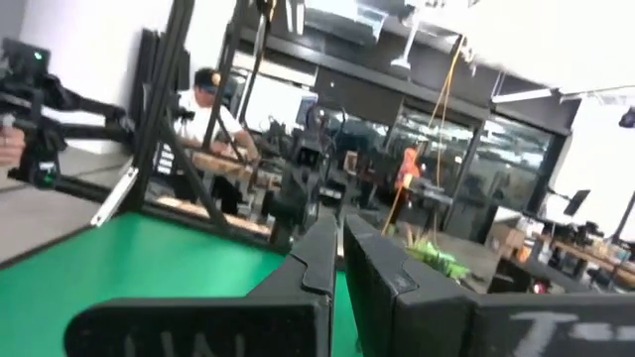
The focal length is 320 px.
> The table near (x=220, y=164) — depth (metres)?
2.2 m
> If I'm looking through this camera, how far away is the surface at (x=454, y=120) (metres)?
4.9 m
> In this picture, how far from the camera is the surface at (x=359, y=141) (metres)?
4.9 m
> Straight-line distance, the surface at (x=340, y=58) to the table near (x=220, y=164) (metres)?
3.3 m
> What's the range from the camera to the surface at (x=281, y=104) (metres)?
4.6 m
> what's the real distance the surface at (x=440, y=127) to the surface at (x=449, y=225)
(Unit: metres)
1.6 m
> If I'm looking through this camera, how far away is the surface at (x=480, y=130) (metres)?
5.0 m
> What's the distance to the surface at (x=440, y=127) from the camera position (metres)?
4.9 m
